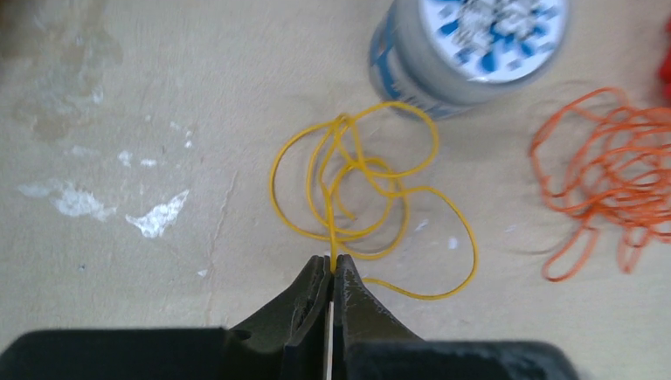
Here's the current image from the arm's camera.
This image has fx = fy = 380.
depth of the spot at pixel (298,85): 19.6 cm
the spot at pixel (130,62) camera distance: 18.5 cm
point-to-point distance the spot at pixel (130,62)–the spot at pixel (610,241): 28.9 cm
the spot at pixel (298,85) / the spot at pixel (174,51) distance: 6.2 cm
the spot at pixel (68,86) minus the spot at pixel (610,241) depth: -4.3 cm
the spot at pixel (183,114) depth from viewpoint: 18.9 cm
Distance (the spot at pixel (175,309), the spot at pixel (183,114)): 9.8 cm
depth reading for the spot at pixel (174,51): 18.8 cm
